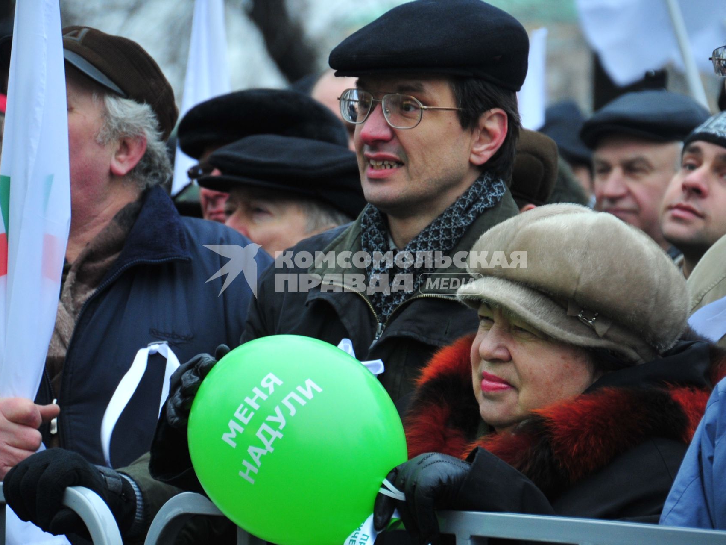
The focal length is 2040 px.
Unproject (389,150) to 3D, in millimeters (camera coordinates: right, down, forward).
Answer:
(83, -378, 6324)

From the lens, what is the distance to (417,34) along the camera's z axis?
20.1ft

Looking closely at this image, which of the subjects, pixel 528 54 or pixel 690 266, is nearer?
pixel 528 54

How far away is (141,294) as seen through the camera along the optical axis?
710cm

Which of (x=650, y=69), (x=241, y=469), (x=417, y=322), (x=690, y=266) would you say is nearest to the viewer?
(x=241, y=469)

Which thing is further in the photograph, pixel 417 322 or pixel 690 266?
pixel 690 266

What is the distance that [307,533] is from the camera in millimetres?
4320

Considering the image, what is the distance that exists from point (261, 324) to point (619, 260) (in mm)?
2069

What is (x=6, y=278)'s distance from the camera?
20.0 feet

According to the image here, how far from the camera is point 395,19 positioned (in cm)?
632

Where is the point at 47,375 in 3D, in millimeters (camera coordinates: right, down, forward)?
(-1048, 341, 6793)

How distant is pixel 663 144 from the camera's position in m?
12.0

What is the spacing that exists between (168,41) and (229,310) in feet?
63.7

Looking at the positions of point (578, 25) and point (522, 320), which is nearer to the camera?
point (522, 320)

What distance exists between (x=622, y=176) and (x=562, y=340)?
730cm

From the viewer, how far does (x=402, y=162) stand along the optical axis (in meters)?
6.29

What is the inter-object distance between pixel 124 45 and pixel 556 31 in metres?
49.2

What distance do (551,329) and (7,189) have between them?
2058 millimetres

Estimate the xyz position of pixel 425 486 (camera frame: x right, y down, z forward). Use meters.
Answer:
(0.12, 0.41, 3.96)

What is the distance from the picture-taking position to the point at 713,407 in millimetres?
4160

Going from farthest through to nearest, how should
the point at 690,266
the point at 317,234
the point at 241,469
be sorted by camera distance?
the point at 690,266
the point at 317,234
the point at 241,469

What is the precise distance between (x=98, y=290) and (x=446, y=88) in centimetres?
150

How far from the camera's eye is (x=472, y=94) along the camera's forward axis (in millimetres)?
6309
